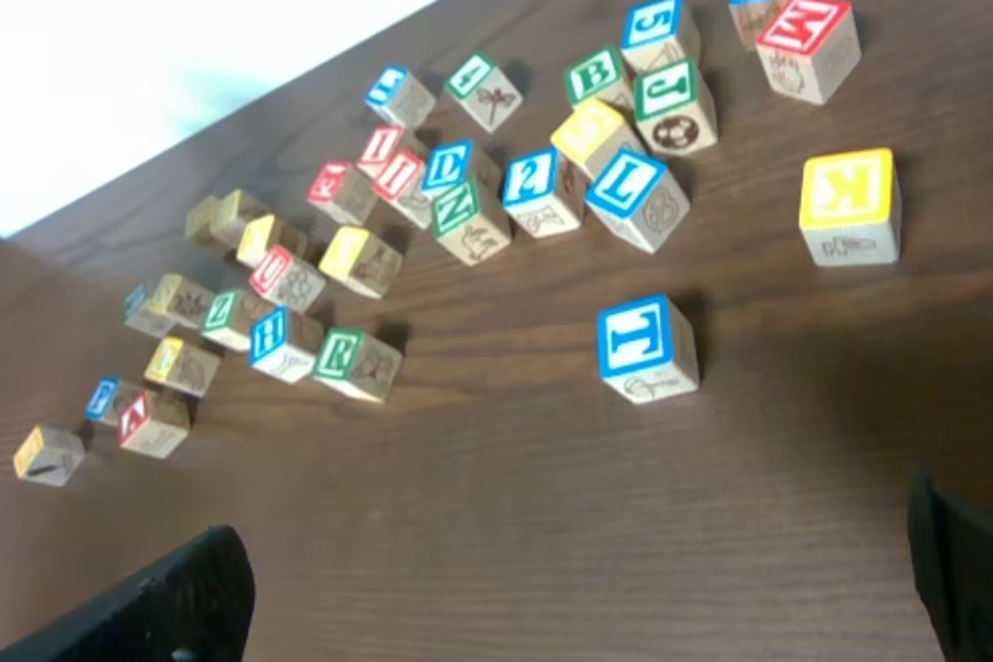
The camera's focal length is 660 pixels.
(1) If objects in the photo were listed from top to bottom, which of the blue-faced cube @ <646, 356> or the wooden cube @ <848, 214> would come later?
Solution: the blue-faced cube
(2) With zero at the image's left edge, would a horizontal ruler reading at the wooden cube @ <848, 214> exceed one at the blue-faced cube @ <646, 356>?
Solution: yes
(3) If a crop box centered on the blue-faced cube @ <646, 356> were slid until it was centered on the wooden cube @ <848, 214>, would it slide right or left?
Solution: right
